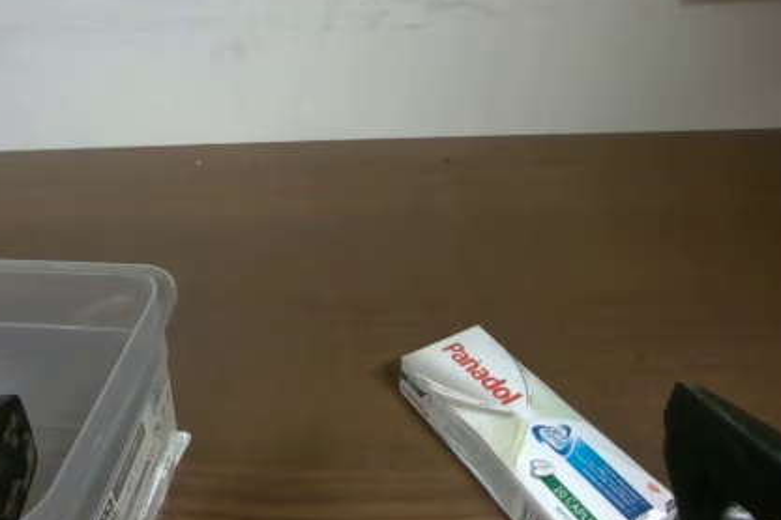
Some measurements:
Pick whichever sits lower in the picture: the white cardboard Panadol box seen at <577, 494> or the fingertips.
the white cardboard Panadol box seen at <577, 494>
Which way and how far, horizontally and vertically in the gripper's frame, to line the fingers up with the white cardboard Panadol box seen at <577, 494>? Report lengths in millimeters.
98 to the right, 129 down
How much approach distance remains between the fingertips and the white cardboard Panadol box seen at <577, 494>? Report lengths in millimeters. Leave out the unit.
96
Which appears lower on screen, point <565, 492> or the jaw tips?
point <565, 492>
